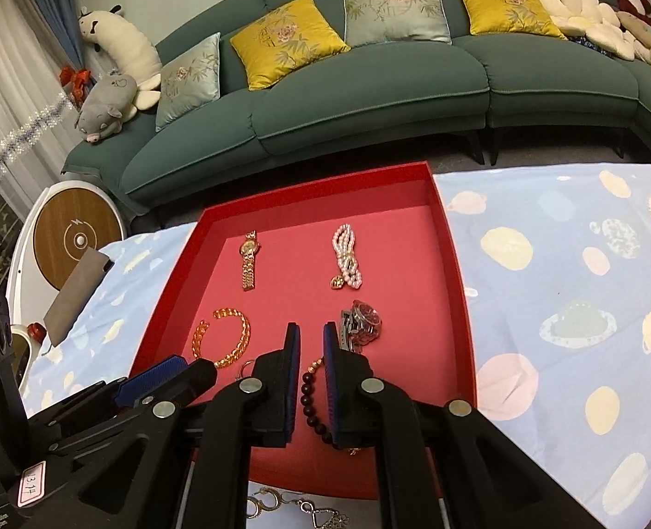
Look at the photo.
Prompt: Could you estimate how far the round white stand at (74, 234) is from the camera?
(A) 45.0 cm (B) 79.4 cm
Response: B

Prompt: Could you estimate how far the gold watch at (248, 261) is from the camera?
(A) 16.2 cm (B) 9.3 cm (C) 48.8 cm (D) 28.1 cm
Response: D

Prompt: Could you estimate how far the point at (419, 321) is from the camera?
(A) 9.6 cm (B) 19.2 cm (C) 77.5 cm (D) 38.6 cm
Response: B

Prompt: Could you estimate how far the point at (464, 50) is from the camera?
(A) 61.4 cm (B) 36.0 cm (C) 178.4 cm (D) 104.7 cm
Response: A

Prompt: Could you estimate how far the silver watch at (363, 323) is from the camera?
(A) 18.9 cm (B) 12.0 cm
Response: A

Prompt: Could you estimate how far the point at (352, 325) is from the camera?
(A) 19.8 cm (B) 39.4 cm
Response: A

